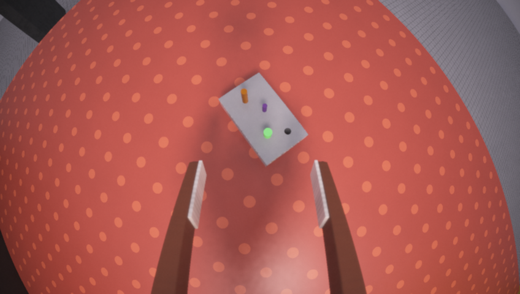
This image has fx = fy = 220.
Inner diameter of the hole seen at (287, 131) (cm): 0.6
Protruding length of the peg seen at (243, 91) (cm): 2.1
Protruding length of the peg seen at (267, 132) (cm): 1.0
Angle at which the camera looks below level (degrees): 81
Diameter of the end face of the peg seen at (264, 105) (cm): 0.4
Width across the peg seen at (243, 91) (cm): 0.5
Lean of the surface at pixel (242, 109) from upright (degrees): 90
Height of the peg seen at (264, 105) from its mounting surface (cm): 1.2
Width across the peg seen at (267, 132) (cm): 0.7
